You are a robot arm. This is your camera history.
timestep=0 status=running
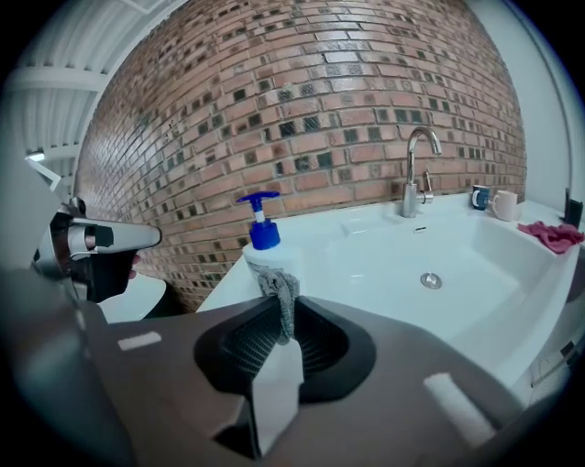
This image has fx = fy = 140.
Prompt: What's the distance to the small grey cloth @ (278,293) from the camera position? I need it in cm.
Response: 10.5 cm

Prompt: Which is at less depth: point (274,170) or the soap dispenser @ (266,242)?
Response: The soap dispenser @ (266,242)

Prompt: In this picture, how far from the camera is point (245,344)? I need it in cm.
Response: 6.5 cm

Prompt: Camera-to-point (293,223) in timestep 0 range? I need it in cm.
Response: 47.1 cm

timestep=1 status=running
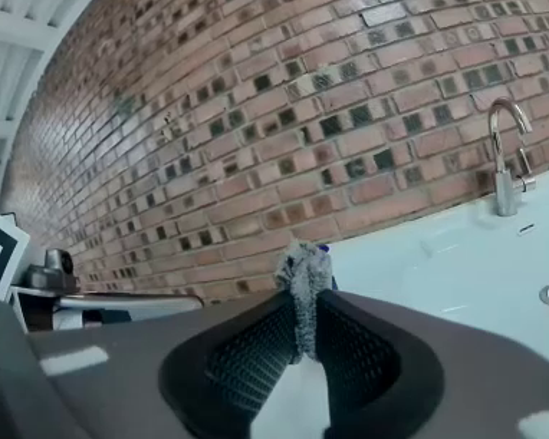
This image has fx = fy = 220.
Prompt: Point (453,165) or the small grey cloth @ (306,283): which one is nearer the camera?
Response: The small grey cloth @ (306,283)

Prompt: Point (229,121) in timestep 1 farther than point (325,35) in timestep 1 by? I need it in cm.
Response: 15.0 cm

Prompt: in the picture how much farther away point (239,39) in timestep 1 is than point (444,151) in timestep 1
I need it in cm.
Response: 10.1 cm

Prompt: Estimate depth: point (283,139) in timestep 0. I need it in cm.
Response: 38.9 cm

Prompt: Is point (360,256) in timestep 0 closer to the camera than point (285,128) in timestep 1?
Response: Yes

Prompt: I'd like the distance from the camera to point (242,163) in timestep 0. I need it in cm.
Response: 43.1 cm

